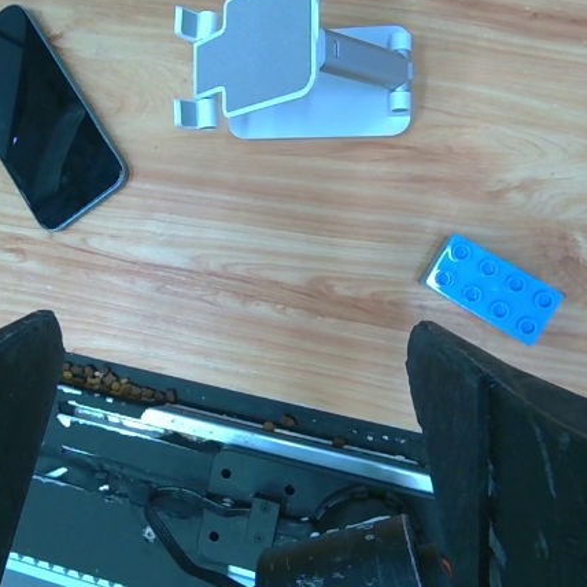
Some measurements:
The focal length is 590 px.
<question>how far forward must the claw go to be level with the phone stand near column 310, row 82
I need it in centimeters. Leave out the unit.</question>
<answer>14.8</answer>
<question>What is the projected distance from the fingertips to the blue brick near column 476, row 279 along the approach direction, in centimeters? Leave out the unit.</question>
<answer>10.8</answer>
